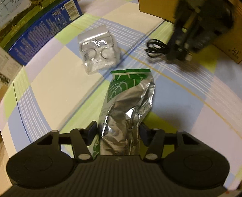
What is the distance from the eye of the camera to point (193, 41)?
0.339 feet

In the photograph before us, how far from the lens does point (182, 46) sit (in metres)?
0.132

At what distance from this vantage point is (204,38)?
8.6 centimetres

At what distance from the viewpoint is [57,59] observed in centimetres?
24.8

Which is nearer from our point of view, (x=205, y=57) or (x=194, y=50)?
(x=194, y=50)

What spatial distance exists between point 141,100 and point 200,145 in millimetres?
87

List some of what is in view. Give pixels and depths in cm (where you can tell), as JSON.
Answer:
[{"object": "white box", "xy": [6, 68]}, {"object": "cable", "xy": [156, 47]}, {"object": "brown cardboard box", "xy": [162, 8], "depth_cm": 22.1}]

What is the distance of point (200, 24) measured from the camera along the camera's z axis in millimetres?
86

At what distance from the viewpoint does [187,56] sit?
0.454 feet

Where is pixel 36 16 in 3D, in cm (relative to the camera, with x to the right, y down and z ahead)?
(-24.7, -24.0, 19.8)

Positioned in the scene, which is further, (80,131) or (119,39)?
(119,39)

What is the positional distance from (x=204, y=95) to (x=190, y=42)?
0.107 m

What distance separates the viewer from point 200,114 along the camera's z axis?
15.8cm

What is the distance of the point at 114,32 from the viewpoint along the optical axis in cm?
25.2

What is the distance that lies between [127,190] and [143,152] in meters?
0.122

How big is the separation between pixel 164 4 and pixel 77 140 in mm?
333

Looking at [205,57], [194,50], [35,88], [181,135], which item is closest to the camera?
[181,135]

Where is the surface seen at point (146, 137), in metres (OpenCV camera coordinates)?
(0.025, 0.038, 0.107)
